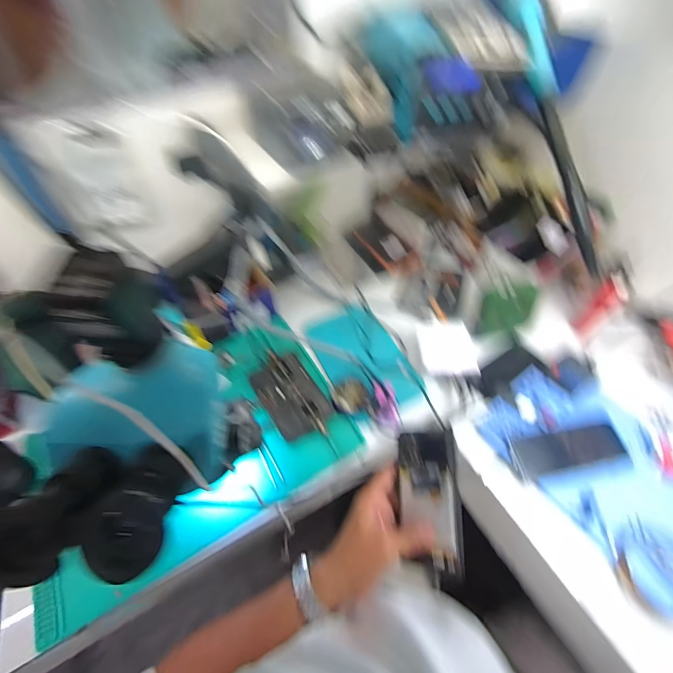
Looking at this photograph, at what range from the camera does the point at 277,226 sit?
646mm

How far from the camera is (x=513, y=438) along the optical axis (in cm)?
51.7

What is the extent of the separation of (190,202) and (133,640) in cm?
123.4

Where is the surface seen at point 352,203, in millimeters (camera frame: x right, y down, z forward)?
(31, -263, 674)

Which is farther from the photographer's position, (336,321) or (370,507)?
(336,321)

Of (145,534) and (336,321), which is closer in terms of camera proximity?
(145,534)

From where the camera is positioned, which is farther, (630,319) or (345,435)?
(630,319)

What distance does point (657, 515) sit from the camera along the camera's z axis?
469 millimetres

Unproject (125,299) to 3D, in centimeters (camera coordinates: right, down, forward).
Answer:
(-13.5, -2.3, 21.7)

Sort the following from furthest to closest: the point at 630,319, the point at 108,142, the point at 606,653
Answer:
the point at 630,319 > the point at 108,142 > the point at 606,653

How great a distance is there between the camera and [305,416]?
0.531m

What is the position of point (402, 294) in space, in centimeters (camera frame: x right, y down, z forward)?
(13.9, -8.9, 71.3)

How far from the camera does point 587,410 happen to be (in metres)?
0.521

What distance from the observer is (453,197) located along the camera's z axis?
70.7cm

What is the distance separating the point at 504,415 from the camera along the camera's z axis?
1.731 feet

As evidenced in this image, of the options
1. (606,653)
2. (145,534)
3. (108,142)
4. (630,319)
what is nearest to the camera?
(145,534)

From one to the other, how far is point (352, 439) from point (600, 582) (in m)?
0.346

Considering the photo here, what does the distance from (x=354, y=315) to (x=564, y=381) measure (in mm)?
369

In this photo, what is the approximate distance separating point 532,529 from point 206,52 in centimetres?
82.4

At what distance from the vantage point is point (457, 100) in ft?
1.457

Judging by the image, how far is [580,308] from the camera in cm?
63.3

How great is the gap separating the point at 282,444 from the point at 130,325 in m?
0.330

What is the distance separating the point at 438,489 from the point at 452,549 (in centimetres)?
6.2
